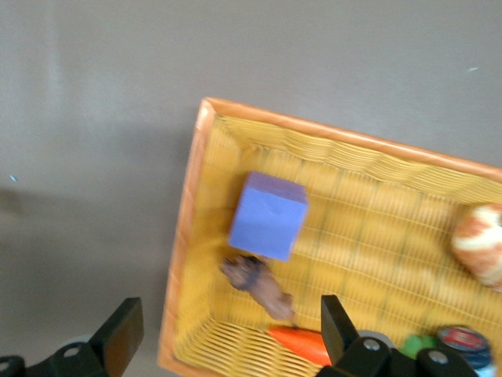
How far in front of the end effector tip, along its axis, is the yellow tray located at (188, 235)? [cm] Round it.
Around 13 cm.
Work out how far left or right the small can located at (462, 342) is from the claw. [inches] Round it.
9 in to the right.
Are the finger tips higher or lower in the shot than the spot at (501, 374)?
Higher.
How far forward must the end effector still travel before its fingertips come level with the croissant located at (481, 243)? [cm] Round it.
Around 12 cm.
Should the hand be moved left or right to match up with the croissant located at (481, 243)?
Right.
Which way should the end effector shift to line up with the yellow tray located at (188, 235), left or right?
Left.
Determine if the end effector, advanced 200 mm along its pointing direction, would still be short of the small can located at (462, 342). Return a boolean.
False
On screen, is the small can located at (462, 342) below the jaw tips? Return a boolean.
True.
